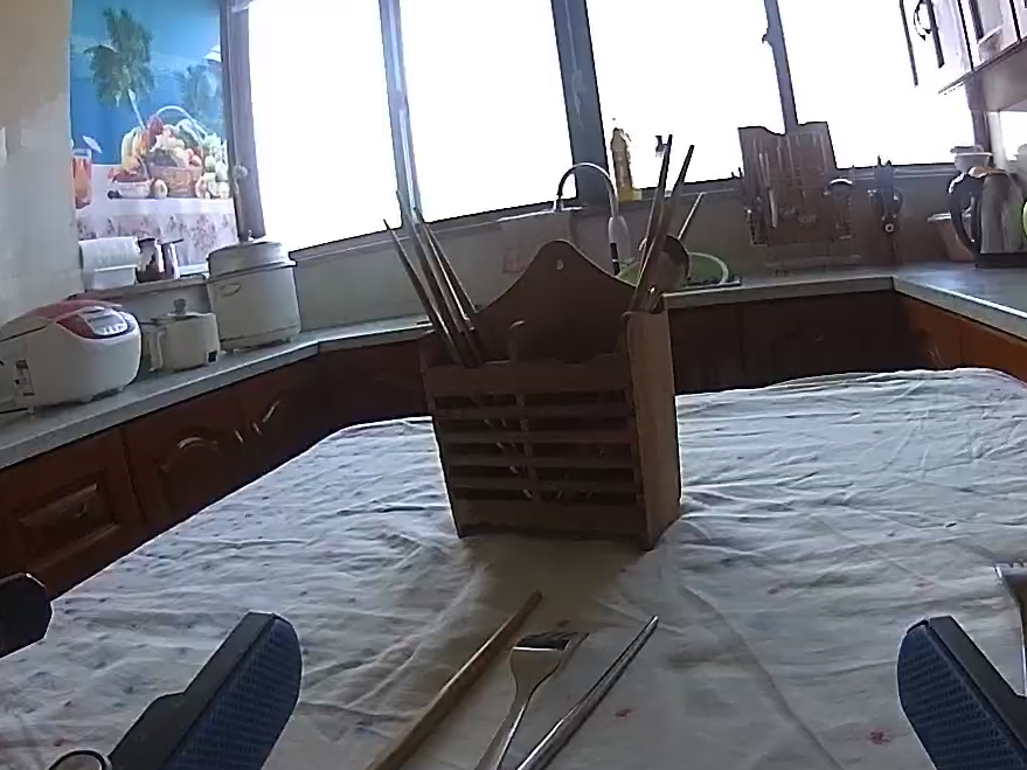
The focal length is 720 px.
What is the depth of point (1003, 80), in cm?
143.9
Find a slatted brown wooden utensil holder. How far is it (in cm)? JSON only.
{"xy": [556, 437], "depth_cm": 43.0}
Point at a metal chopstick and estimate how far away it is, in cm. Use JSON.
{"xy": [569, 722], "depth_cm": 26.0}
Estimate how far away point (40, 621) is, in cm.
14.7
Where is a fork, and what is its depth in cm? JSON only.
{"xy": [1024, 580], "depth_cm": 28.3}
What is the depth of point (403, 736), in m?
0.26
